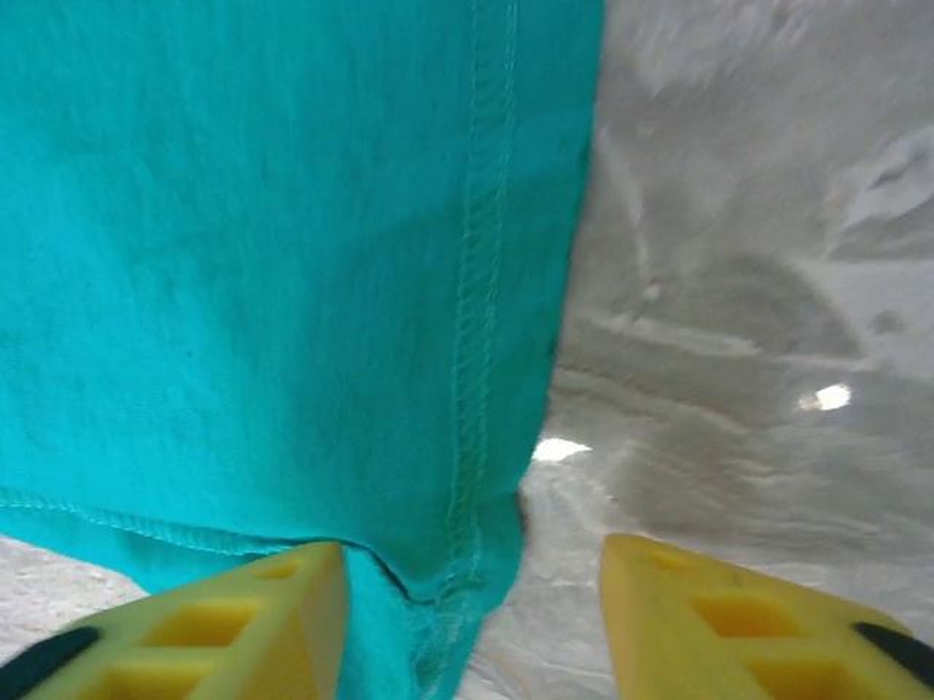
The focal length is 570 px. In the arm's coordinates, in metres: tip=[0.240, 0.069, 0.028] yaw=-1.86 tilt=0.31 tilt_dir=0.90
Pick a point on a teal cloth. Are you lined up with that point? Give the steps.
Teal cloth: pixel (289, 215)
Going straight down, the gripper lands at: (495, 517)
Gap right in the image ~ -0.032 m
Gap up in the image ~ 0.055 m
Image right, in the arm's axes = (cos(yaw), sin(yaw)) = (cos(-1.86), sin(-1.86)) = (-0.285, -0.958)
Image up, in the arm's axes = (-sin(yaw), cos(yaw)) = (0.958, -0.285)
Move = gap right * image right + gap up * image up = -0.032 * (-0.285, -0.958) + 0.055 * (0.958, -0.285) = (0.062, 0.015) m
New position = tip + move = (0.240, 0.069) + (0.062, 0.015) = (0.302, 0.084) m
Distance to move = sqrt(0.062**2 + 0.015**2) = 0.064 m
Lined up (within 0.02 m)? 0.064 >= 0.02, so no
